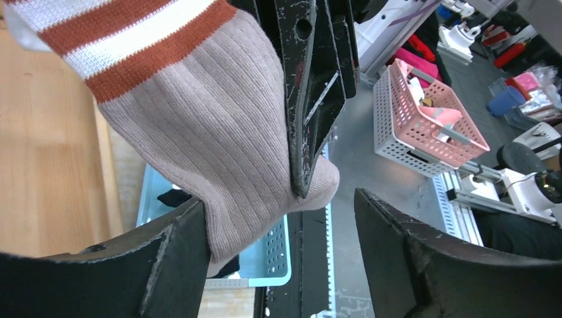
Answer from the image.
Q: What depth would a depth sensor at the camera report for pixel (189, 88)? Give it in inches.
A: 4.4 inches
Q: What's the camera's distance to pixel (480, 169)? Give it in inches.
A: 34.7 inches
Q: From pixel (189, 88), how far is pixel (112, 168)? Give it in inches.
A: 14.4 inches
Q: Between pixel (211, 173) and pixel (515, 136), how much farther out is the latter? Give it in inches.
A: 120.5 inches
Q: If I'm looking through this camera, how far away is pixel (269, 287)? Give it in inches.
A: 18.4 inches
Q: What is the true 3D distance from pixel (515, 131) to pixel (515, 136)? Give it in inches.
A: 4.5 inches
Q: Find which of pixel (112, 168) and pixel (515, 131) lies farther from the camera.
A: pixel (515, 131)
